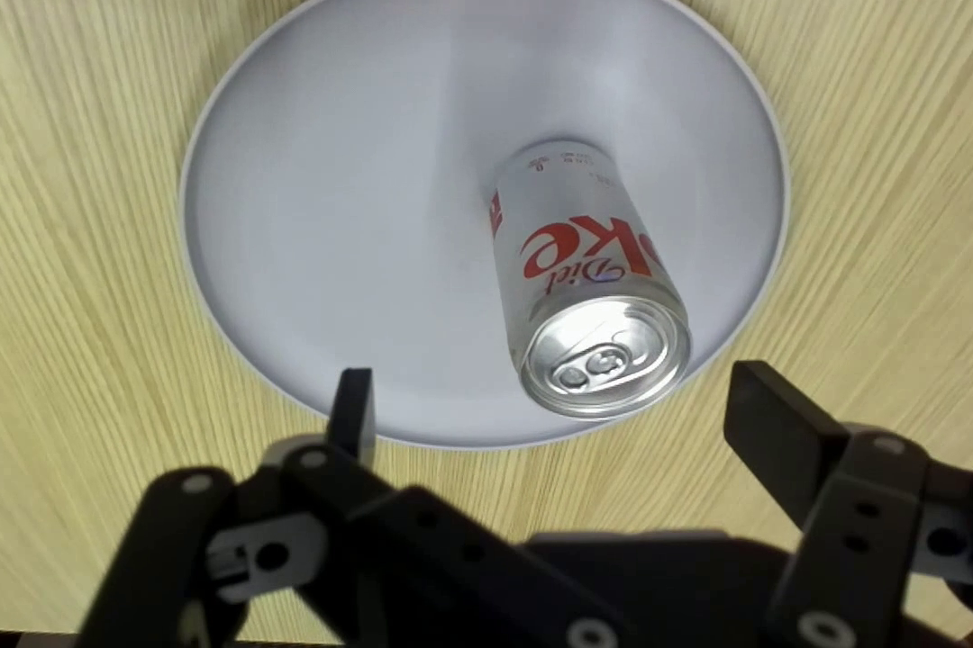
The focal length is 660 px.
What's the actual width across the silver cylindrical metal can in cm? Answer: Roughly 5.3 cm.
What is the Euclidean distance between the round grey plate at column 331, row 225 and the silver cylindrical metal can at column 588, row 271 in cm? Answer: Somewhere around 14.1 cm.
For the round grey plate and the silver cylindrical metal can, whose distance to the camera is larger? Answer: The round grey plate, by depth.
